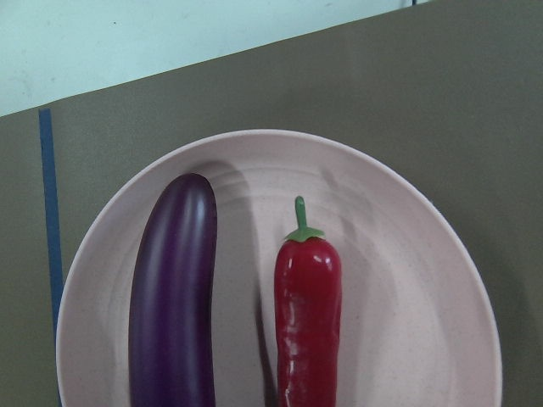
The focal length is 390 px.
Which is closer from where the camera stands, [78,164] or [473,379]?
[473,379]

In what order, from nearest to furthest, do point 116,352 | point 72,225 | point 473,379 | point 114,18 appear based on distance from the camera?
point 473,379
point 116,352
point 72,225
point 114,18

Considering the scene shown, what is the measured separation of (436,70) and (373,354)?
6.10 inches

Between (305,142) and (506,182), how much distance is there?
0.10 metres

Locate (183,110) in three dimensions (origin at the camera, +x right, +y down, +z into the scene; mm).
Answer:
(-56, -61, 251)

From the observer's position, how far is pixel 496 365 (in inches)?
6.75

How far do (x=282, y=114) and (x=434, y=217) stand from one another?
105 mm

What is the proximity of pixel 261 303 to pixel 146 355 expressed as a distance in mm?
66

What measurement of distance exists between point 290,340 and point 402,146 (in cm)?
11.9

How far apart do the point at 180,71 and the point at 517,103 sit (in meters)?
0.20

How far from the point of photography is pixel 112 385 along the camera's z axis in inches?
9.21

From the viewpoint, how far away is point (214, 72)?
0.25 m

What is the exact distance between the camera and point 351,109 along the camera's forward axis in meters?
0.22

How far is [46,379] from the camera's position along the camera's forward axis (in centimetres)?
26.0

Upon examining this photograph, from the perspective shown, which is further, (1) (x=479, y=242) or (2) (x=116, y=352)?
(2) (x=116, y=352)

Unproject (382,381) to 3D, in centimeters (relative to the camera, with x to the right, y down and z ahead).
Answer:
(5.7, 9.1, 20.3)

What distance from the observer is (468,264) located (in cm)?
17.6

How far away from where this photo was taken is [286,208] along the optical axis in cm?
22.4

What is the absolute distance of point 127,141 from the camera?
260 mm

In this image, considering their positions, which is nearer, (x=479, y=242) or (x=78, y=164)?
(x=479, y=242)

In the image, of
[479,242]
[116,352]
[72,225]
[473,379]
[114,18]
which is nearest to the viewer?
[473,379]

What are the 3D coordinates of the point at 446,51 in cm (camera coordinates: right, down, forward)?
(9.5, -8.4, 21.4)

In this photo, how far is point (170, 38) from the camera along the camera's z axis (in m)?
0.37
